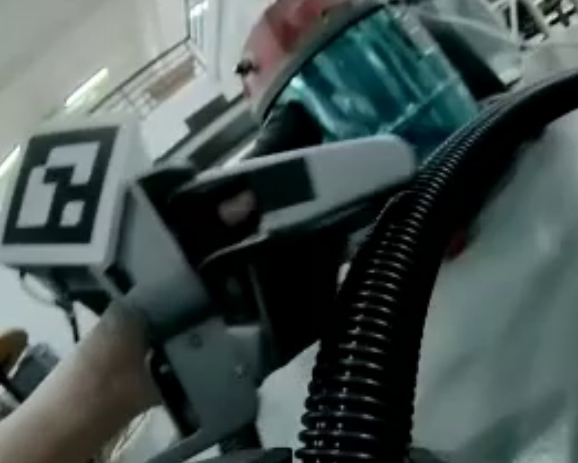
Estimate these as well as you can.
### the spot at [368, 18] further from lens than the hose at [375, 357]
yes

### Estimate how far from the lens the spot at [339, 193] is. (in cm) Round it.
14 cm

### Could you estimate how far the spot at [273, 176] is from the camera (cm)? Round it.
14 cm

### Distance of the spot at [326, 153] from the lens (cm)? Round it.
14 cm

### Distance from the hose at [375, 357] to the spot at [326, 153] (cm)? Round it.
9 cm

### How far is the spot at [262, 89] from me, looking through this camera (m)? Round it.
0.51 m

